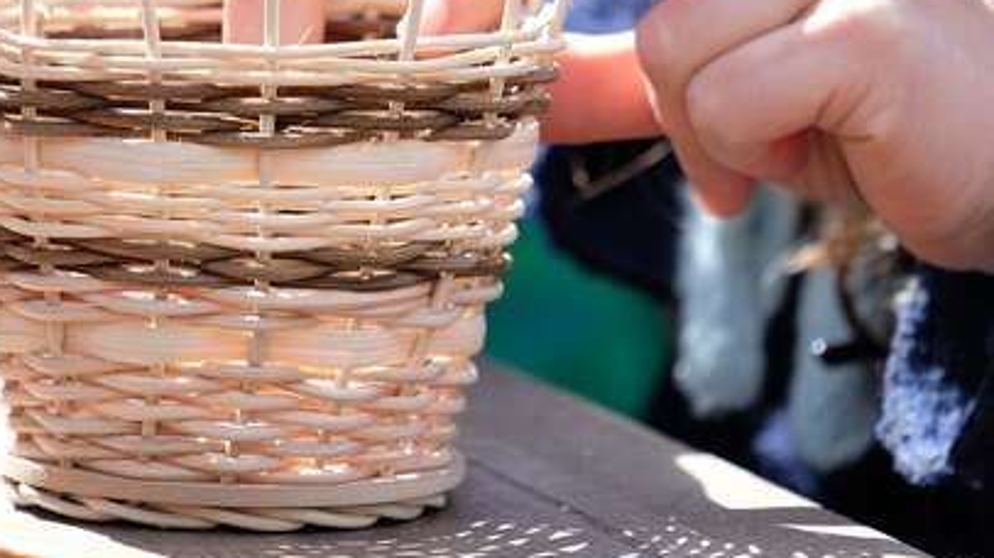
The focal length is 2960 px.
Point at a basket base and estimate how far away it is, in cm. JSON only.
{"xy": [226, 500], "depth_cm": 51.8}
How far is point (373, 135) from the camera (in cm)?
49.8
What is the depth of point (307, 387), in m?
0.511
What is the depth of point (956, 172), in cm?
58.3
